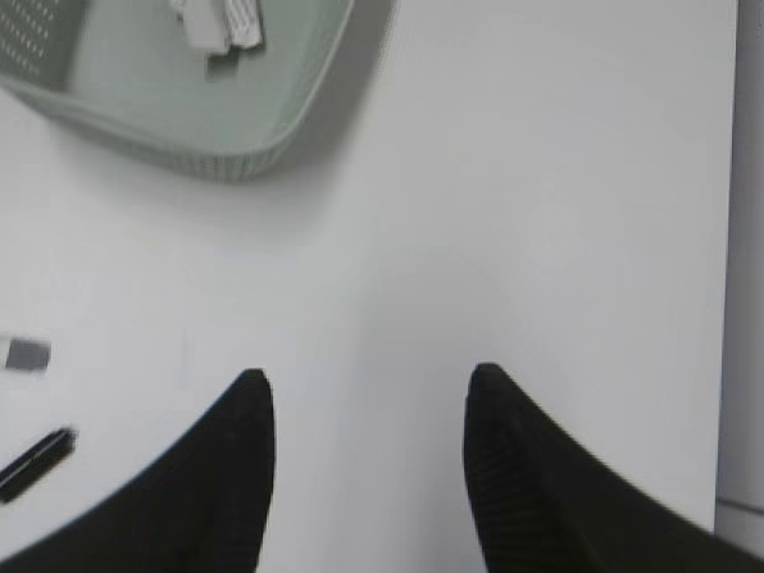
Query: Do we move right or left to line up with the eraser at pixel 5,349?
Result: Left
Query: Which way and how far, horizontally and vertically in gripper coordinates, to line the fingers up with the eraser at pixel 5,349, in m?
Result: 0.171m left and 0.079m down
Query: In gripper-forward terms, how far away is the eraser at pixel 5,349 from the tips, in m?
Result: 0.165m
